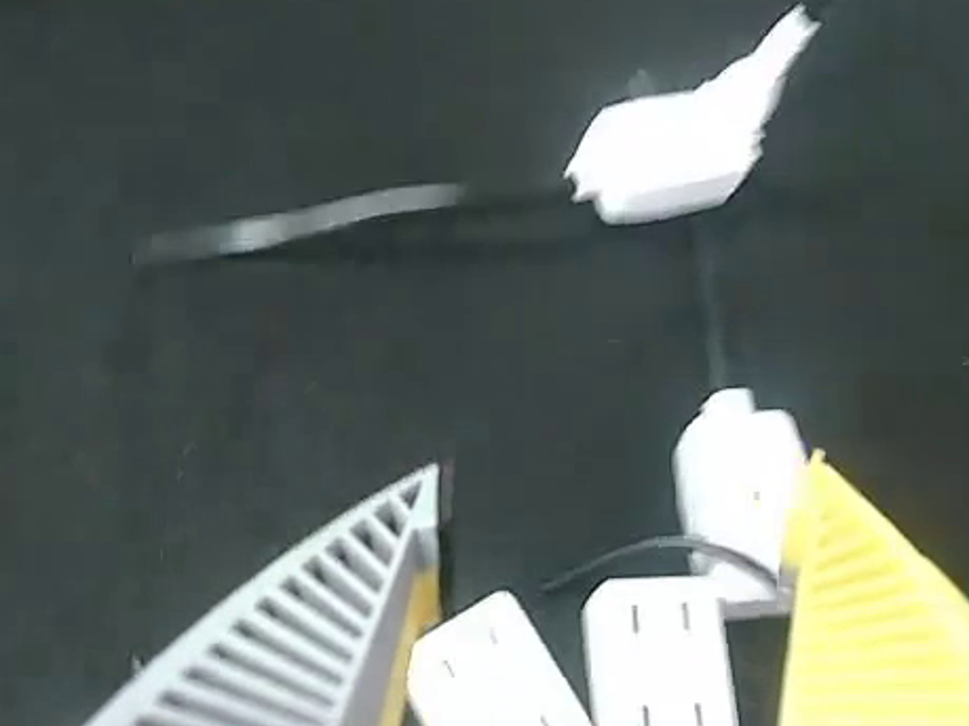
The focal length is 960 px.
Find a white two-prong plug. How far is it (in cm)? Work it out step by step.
Location: (661, 693)
Opposite edges: (593, 721), (733, 701)
Size in the image = √((733 − 593)² + (721 − 701)²) = 141 px
True size ≈ 3.2 cm
Depth = focal length × true size ÷ size in the image = 960 × 3.2 ÷ 141 = 21.8 cm
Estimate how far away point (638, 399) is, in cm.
27.4
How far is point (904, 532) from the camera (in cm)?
26.3
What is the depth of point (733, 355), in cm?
28.5
